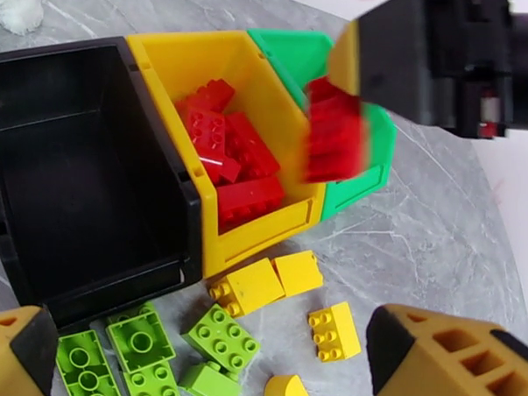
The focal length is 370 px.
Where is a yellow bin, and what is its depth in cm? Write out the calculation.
Position in the image: (176, 63)
Opposite edges: (201, 32), (270, 244)
Apparent span = sqrt((270 - 201)^2 + (244 - 32)^2) = 223 px
Actual span: about 18.1 cm
Depth = focal length * actual span / apparent span = 370 * 18.1 / 223 = 30.0 cm
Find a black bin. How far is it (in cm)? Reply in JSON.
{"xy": [94, 198], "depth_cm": 26.8}
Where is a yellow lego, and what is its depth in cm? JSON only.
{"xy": [337, 340], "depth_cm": 25.0}
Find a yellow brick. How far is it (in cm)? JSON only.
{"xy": [298, 272], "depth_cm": 26.9}
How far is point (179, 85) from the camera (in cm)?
33.3
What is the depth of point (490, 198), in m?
0.536
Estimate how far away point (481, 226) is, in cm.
47.2
